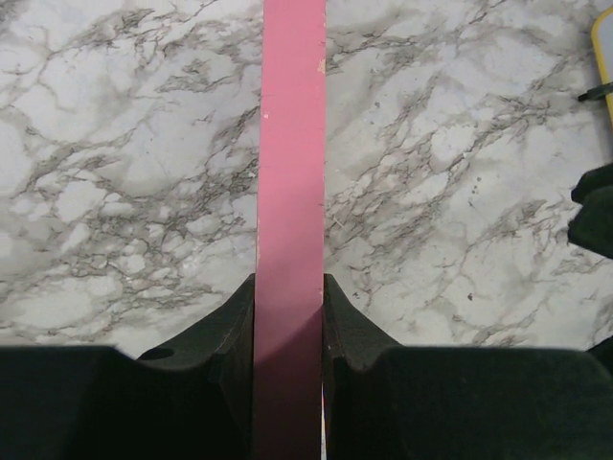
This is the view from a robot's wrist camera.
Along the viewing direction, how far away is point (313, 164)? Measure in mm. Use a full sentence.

The z-distance from the camera to point (313, 164) is 111mm.

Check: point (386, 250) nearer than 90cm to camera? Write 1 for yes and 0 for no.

1

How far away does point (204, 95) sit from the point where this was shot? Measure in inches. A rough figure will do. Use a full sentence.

In this image, the depth of point (204, 95) is roughly 18in.

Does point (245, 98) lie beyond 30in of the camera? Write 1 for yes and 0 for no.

0

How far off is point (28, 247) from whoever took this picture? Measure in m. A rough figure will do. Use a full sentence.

Measured from the camera, point (28, 247) is 0.42m away.

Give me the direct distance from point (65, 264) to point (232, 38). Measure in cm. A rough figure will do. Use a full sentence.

In the real scene, point (65, 264) and point (232, 38) are separated by 34cm, point to point.

